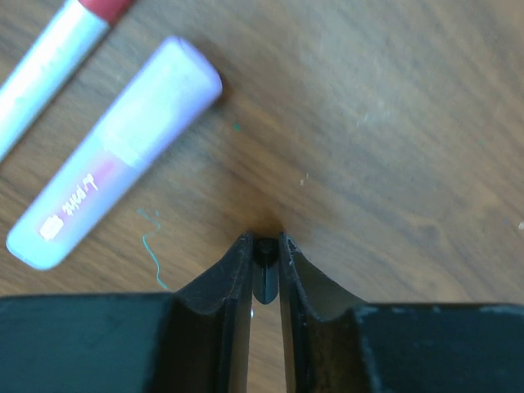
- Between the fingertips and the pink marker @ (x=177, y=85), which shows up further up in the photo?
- the pink marker @ (x=177, y=85)
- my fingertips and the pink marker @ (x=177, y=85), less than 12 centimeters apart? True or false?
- true
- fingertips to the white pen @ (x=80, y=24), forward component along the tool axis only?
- 0.030 meters
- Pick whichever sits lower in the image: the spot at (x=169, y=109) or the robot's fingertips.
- the robot's fingertips
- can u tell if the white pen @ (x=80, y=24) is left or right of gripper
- left
